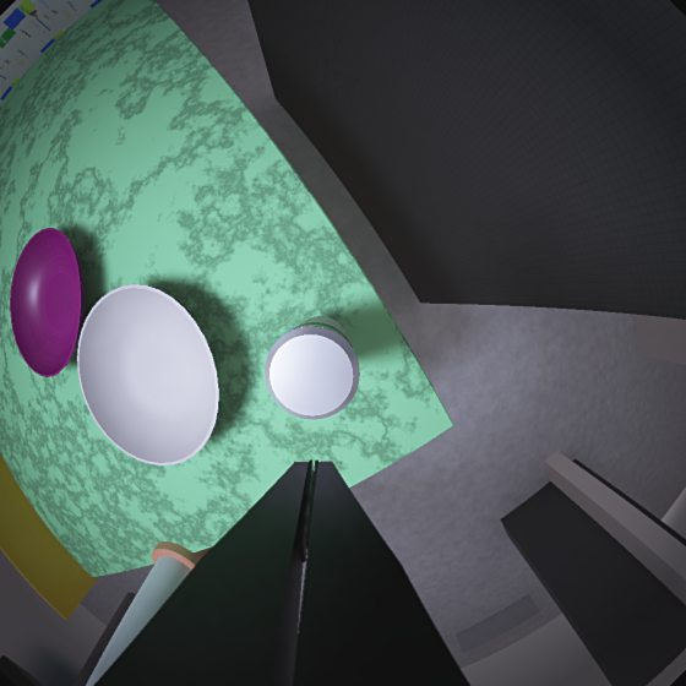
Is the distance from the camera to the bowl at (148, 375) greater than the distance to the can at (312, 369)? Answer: Yes.
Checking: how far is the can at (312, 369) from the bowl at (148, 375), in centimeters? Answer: 24.1 cm.
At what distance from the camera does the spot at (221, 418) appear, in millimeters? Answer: 296 mm.
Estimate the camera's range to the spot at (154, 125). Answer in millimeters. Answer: 244 mm.
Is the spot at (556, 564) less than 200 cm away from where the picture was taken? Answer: Yes.
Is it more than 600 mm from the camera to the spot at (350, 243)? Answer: Yes.
